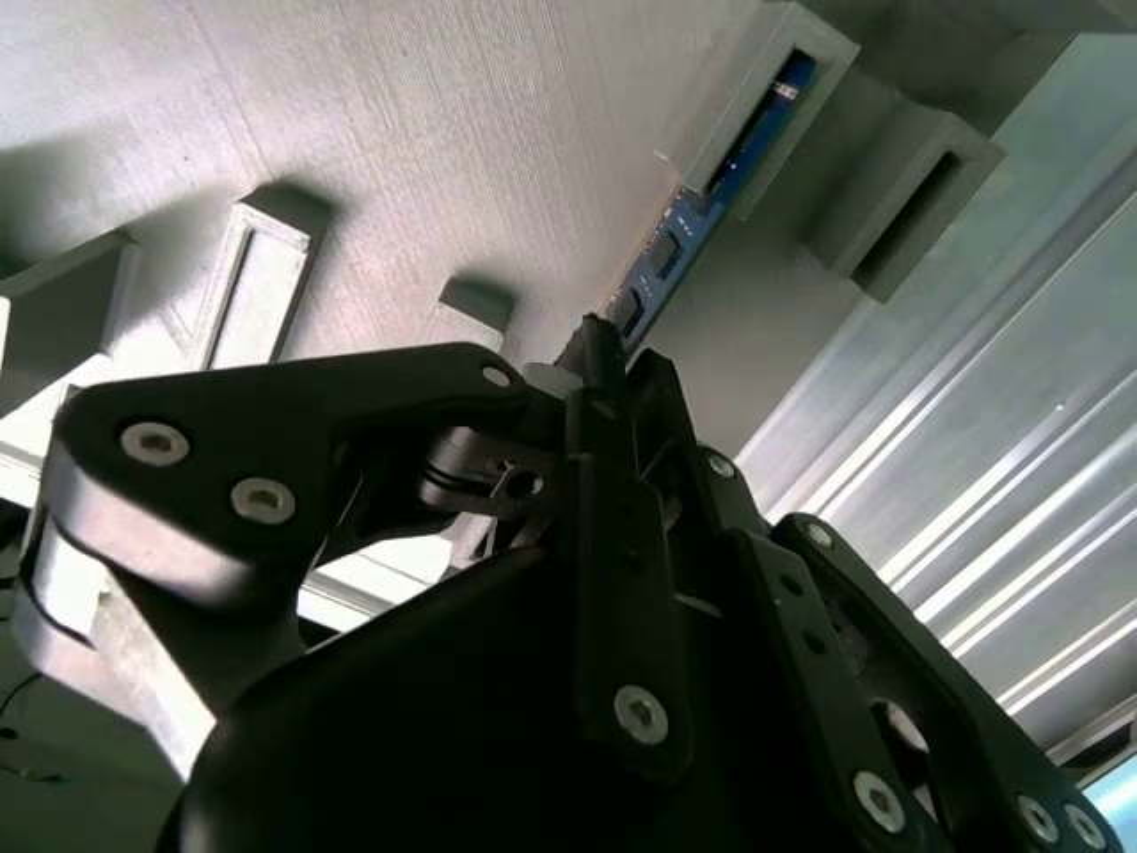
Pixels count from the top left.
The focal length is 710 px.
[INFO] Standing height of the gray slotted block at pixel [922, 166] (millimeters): 28
